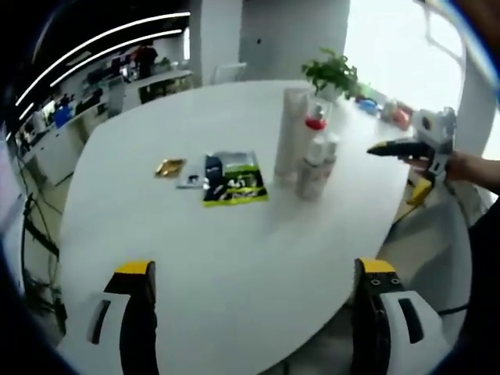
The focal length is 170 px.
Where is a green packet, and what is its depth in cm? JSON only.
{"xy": [233, 177], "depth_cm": 33.5}
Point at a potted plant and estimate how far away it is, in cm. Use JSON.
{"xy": [332, 77], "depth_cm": 69.7}
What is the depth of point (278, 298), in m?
0.186
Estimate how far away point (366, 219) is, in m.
0.276
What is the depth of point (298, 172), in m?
0.286
